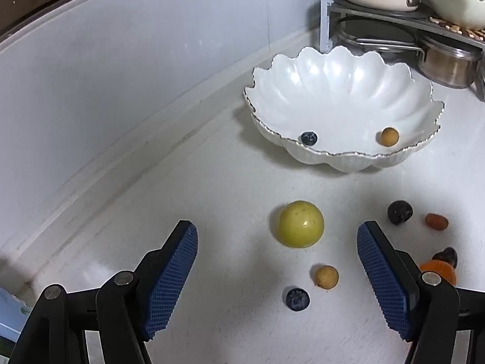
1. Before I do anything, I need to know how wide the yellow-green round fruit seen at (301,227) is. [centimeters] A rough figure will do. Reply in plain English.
The yellow-green round fruit seen at (301,227): about 4 centimeters.
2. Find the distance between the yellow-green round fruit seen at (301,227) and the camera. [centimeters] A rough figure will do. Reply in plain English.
Roughly 25 centimeters.
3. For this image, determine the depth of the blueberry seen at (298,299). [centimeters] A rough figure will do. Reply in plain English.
22 centimeters from the camera.
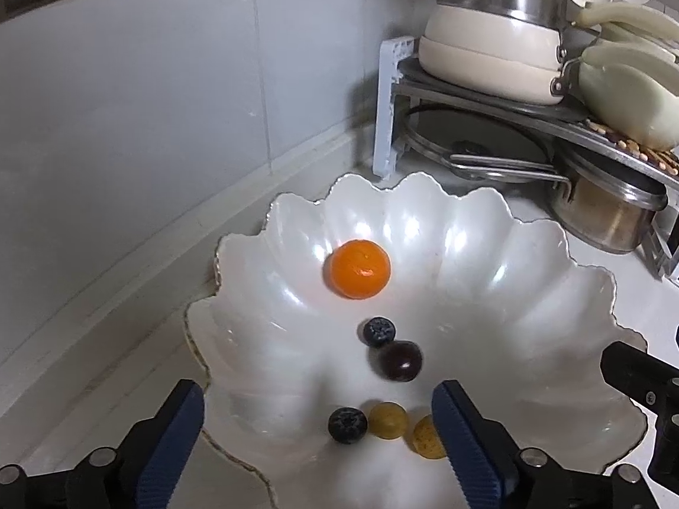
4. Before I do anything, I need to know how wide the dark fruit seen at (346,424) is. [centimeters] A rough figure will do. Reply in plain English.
The dark fruit seen at (346,424): about 2 centimeters.
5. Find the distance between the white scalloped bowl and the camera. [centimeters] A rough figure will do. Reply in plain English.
Roughly 26 centimeters.
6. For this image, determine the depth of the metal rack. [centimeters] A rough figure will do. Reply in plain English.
33 centimeters from the camera.
